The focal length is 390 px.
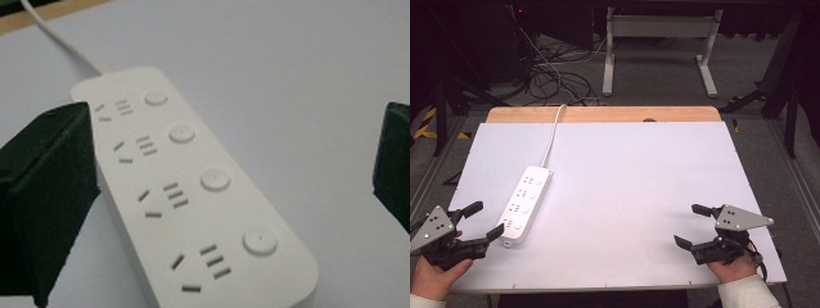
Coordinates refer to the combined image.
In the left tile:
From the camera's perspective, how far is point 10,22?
1.466 feet

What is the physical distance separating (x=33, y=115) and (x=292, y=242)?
0.222 meters

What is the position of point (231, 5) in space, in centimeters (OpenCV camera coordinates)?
(3.2, -17.8, 46.4)

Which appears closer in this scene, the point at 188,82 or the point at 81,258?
the point at 81,258

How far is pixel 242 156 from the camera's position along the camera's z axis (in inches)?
10.35

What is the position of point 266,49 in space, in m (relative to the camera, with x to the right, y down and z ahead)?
(0.060, -0.103, 0.379)

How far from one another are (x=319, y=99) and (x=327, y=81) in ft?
0.097

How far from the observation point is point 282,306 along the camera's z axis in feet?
0.508

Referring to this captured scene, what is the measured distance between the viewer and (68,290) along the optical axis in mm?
191

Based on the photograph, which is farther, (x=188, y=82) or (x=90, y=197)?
(x=188, y=82)

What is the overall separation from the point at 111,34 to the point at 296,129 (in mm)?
235

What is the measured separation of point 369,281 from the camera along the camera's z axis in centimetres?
19.2

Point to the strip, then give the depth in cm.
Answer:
[196, 197], 19.7 cm

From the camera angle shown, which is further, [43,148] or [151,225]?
[151,225]

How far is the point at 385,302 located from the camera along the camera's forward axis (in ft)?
0.607

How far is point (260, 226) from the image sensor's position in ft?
0.600

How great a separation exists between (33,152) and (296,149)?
0.211 metres

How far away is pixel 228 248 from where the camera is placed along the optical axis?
17.5 centimetres
